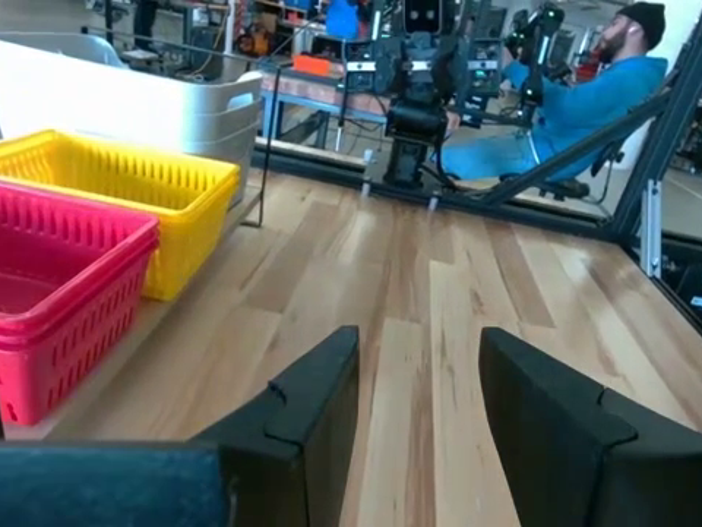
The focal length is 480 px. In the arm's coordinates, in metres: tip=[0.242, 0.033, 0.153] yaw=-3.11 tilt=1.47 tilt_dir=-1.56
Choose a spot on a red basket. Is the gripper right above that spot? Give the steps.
Red basket: at (62, 248)
Where the gripper would land: below the image
Error right in the image ≈ -0.190 m
Error up in the image ≈ 0.163 m
Image right, in the arm's axes = (cos(yaw), sin(yaw)) = (cos(-3.11), sin(-3.11)) = (-1.000, -0.032)
Image up, in the arm's axes = (-sin(yaw), cos(yaw)) = (0.032, -1.000)
Move = error right × image right + error up × image up = -0.190 × (-1.000, -0.032) + 0.163 × (0.032, -1.000) = (0.195, -0.157) m
Goal = tip + move = (0.242, 0.033) + (0.195, -0.157) = (0.437, -0.124) m
Distance to move = √(0.195² + (-0.157)²) = 0.250 m
Lined up (within 0.02 m)? 0.250 ≥ 0.02, so no
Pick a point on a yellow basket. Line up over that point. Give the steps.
Yellow basket: at (171, 185)
Where the gripper would land: below the image
Error right in the image ≈ -0.171 m
Error up in the image ≈ 0.277 m
Image right, in the arm's axes = (cos(yaw), sin(yaw)) = (cos(-3.11), sin(-3.11)) = (-1.000, -0.032)
Image up, in the arm's axes = (-sin(yaw), cos(yaw)) = (0.032, -1.000)
Move = error right × image right + error up × image up = -0.171 × (-1.000, -0.032) + 0.277 × (0.032, -1.000) = (0.180, -0.272) m
Goal = tip + move = (0.242, 0.033) + (0.180, -0.272) = (0.422, -0.239) m
Distance to move = √(0.180² + (-0.272)²) = 0.326 m
Lined up before the move (within 0.02 m)? 0.326 ≥ 0.02, so no
